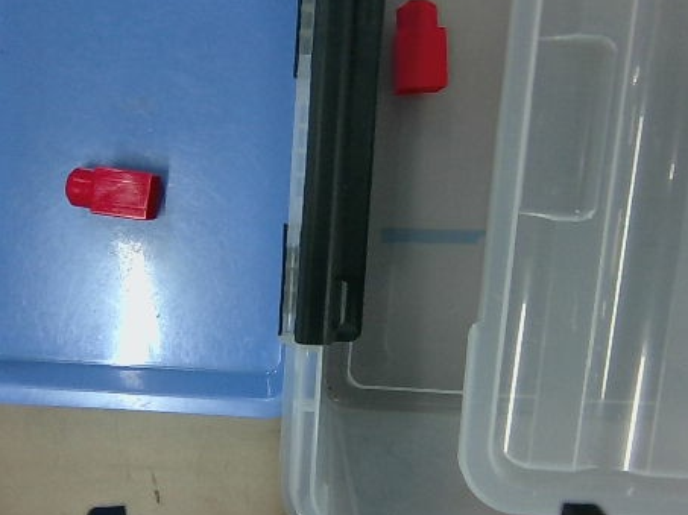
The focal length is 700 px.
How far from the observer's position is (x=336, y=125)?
0.313 metres

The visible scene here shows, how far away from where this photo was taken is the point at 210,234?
0.482 m

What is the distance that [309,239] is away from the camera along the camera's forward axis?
0.316 metres

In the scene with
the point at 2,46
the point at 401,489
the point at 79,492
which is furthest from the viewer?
the point at 79,492

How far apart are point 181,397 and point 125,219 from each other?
0.128 meters

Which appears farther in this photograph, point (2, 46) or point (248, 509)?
point (248, 509)

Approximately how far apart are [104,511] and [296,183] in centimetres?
20.5

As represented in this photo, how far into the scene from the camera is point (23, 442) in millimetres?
484

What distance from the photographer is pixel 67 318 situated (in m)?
0.478

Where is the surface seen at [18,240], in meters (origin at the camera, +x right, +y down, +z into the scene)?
(-0.224, -0.012, 0.470)

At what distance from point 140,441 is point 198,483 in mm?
51

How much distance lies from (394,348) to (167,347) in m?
0.159

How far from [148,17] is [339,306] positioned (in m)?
0.264

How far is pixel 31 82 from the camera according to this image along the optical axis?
461 mm

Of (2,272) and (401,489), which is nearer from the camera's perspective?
(401,489)

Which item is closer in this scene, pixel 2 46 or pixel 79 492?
pixel 2 46

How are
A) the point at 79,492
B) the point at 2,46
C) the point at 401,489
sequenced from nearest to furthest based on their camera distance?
the point at 401,489, the point at 2,46, the point at 79,492

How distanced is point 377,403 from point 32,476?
25.1 cm

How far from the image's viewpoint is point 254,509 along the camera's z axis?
19.82 inches

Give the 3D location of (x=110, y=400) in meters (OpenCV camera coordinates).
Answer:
(-0.157, 0.096, 0.462)

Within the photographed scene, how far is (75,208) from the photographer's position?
0.472 meters

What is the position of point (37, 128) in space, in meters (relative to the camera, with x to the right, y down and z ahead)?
(-0.208, -0.088, 0.464)

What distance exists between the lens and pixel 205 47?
470 millimetres
